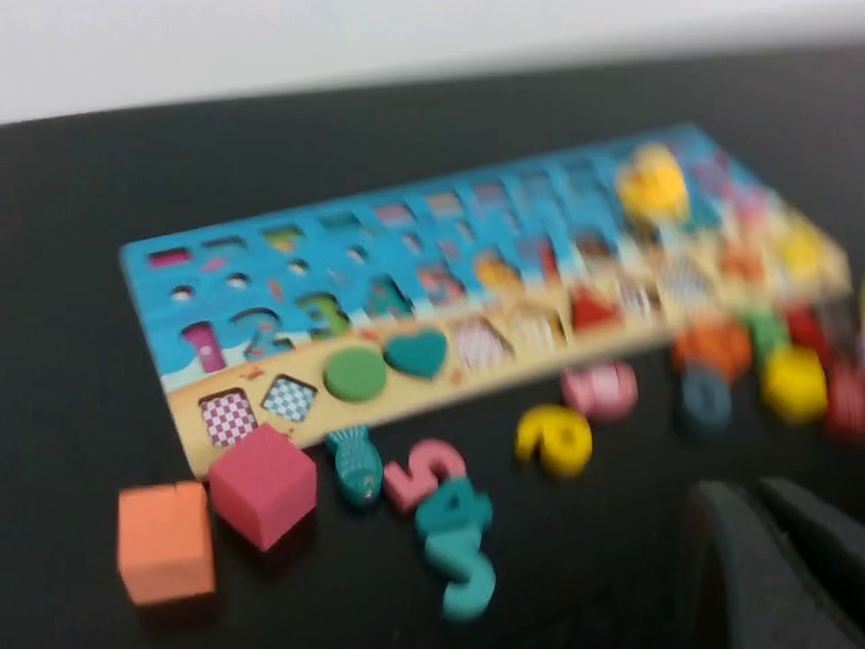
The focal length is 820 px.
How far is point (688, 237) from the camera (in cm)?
56.6
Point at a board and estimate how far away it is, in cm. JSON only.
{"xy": [548, 262], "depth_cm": 53.3}
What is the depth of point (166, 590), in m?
0.350
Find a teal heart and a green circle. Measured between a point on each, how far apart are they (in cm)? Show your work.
Teal heart: pixel (415, 354), depth ≈ 46.1 cm
Green circle: pixel (356, 372), depth ≈ 44.9 cm
Gap in the image plane ≈ 3.4 cm
Depth gap = 46.1 - 44.9 = 1.2 cm
Straight-line distance = √(gap in the image plane² + depth gap²) = √(3.4² + 1.2²) = 3.6 cm
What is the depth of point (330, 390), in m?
0.442
